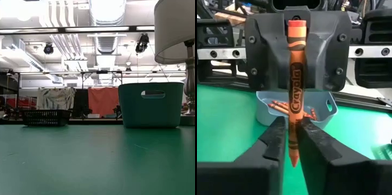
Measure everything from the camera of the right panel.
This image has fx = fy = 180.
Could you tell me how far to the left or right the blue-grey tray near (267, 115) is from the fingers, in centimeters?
From here, 3.3 cm left.
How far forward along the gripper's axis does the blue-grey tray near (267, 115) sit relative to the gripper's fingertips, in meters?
0.274 m more.
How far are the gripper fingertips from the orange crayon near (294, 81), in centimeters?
About 3.0 cm.
